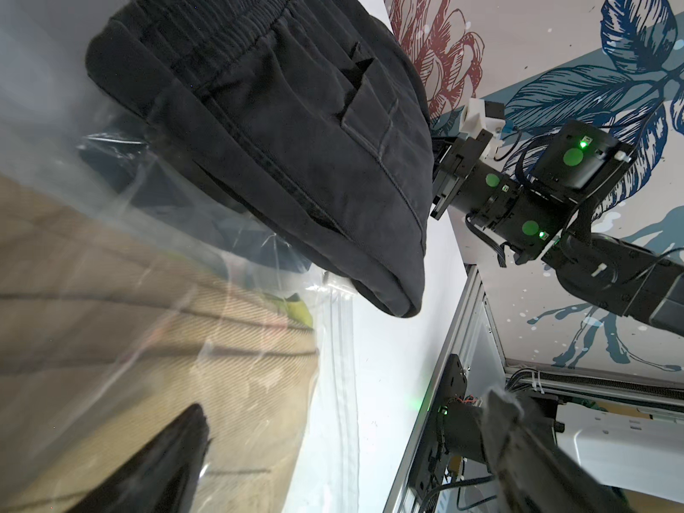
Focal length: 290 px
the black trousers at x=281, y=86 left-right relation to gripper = left
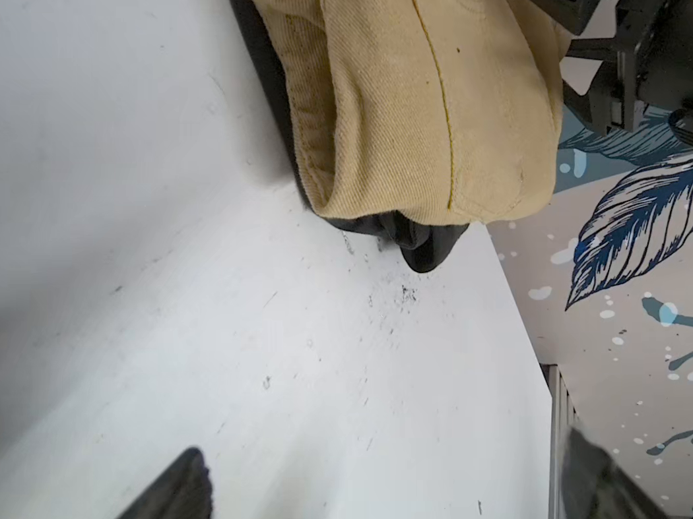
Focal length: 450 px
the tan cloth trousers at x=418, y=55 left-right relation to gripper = right
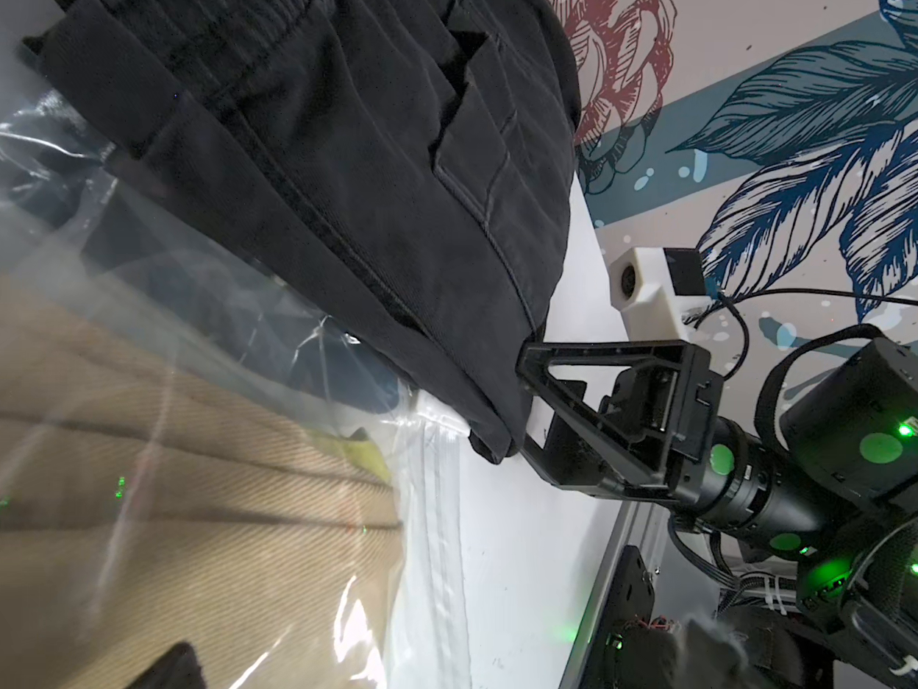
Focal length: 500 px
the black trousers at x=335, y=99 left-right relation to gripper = left
